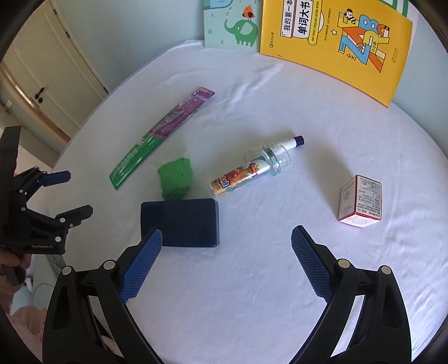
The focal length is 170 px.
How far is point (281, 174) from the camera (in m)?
0.199
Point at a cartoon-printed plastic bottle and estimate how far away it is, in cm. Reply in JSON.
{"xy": [274, 158], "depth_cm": 17.5}
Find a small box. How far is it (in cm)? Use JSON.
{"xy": [360, 205], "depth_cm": 12.9}
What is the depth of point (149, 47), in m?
0.568
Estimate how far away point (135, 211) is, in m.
0.211
